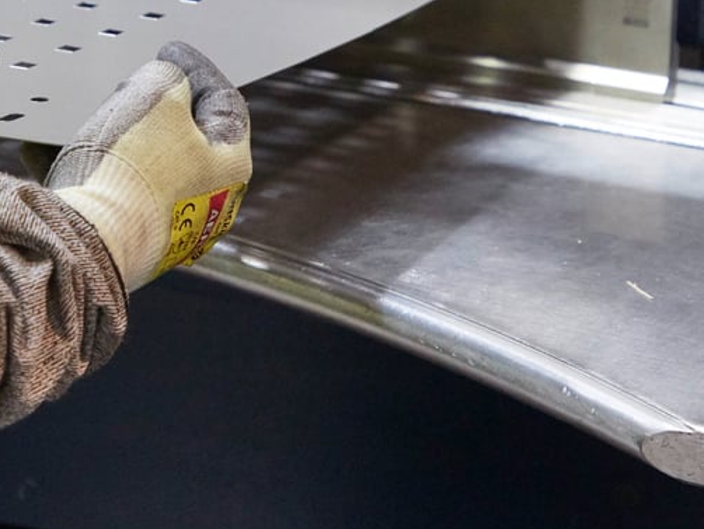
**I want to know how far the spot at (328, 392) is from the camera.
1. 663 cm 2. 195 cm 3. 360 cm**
2

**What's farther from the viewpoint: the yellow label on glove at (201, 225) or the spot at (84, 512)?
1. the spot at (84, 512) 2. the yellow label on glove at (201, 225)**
1

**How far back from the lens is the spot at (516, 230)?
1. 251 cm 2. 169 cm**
2

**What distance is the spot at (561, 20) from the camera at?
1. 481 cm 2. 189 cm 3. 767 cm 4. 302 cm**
2

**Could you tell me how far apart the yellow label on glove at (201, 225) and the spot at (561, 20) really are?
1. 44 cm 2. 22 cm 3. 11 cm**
1

